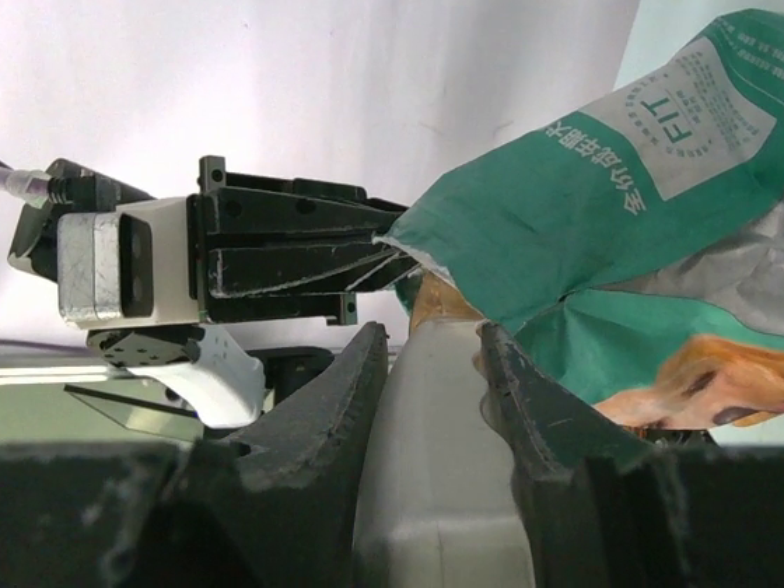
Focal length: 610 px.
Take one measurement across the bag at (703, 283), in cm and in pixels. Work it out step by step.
Physical size: about 16.7 cm
Edges: (703, 31), (703, 426)
Size in pixels = 426 - 31 = 395 px
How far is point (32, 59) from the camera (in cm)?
66.7
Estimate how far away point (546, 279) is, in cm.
18.7
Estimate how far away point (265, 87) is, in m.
0.73
